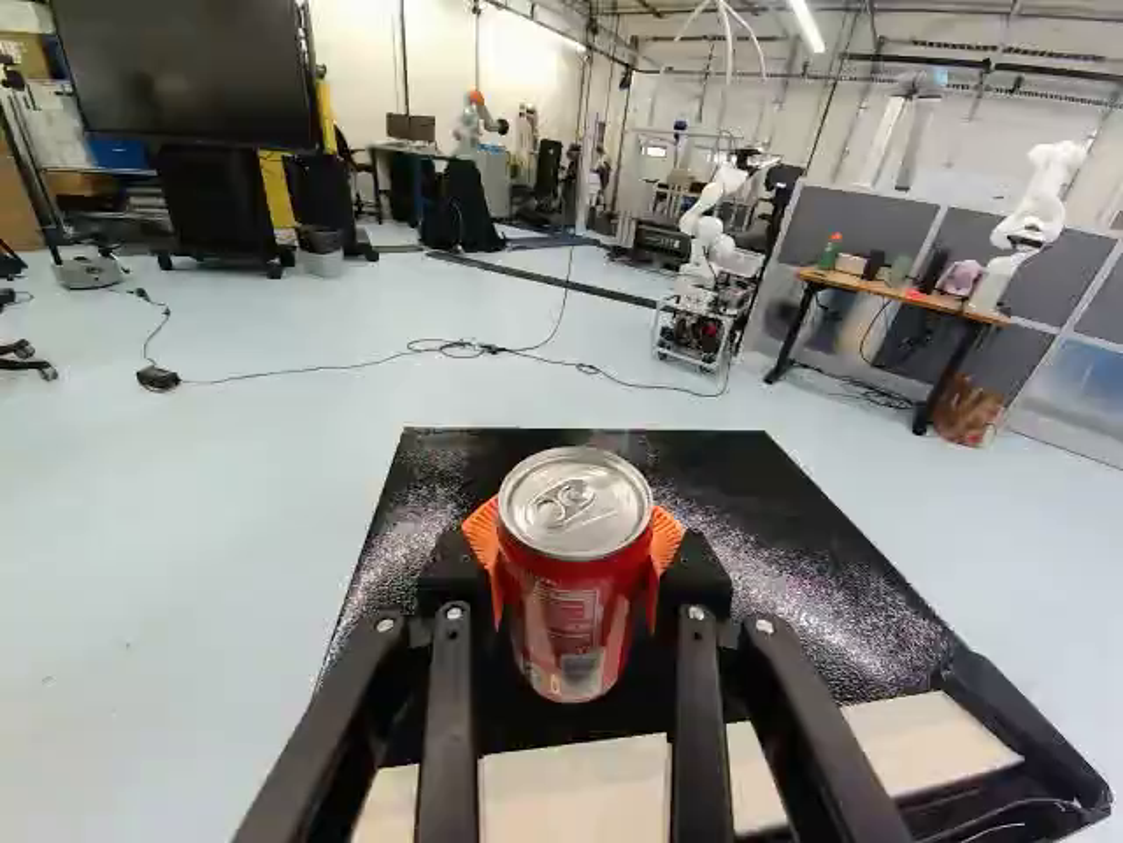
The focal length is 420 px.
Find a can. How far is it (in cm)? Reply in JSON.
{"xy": [574, 504], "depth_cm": 15.7}
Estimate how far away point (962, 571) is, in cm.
154.8
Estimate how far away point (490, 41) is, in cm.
593.3
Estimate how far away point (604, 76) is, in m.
6.88
